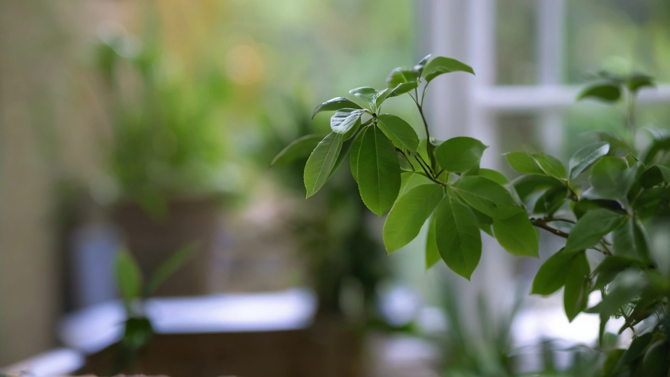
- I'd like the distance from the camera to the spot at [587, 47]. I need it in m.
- 1.71 meters.
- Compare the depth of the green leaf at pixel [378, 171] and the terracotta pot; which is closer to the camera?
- The green leaf.
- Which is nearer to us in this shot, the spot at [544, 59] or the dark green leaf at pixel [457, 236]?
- The dark green leaf at pixel [457, 236].
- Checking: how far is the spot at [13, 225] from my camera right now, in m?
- 1.70 meters.
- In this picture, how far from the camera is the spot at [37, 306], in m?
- 1.76 meters.
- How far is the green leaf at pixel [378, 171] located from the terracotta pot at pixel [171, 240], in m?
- 1.34 meters.
